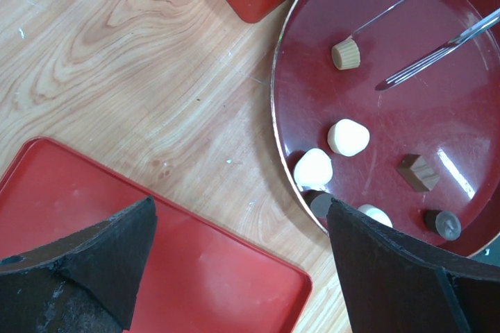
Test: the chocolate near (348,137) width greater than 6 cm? No.
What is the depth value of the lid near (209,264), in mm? It's roughly 244 mm from the lens.
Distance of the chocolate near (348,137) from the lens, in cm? Close to 25 cm.
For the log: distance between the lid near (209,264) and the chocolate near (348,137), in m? About 0.16 m, straight-line.
